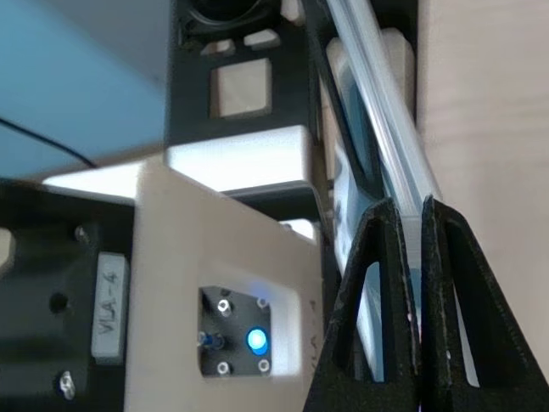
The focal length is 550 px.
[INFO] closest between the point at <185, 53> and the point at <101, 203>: The point at <101, 203>.
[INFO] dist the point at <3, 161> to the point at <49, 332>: 1.57 meters.
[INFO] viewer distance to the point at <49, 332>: 0.23 meters.
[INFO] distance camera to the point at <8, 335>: 0.23 meters.
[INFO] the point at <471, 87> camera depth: 0.32 meters.
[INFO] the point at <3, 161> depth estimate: 1.64 meters.
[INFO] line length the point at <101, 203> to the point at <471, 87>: 0.22 meters.
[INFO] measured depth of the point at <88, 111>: 1.39 meters.
